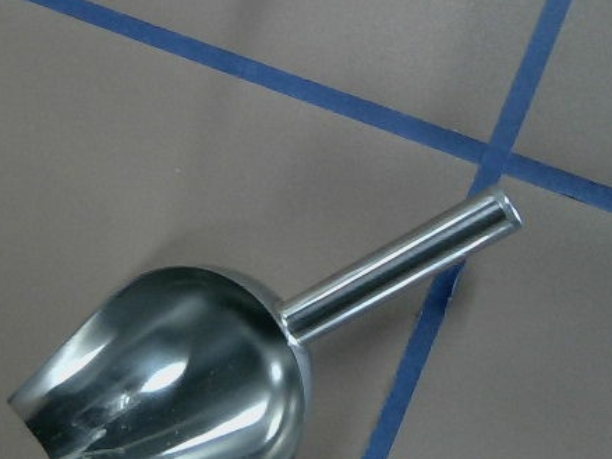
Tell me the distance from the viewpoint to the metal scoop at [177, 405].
approximately 28.0 centimetres
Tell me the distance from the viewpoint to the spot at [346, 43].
approximately 29.1 centimetres
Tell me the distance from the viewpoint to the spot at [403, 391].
approximately 28.6 centimetres
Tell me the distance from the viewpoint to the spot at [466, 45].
approximately 28.5 centimetres
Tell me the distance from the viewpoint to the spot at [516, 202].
approximately 28.2 centimetres
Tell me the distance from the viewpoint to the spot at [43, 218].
approximately 30.9 centimetres
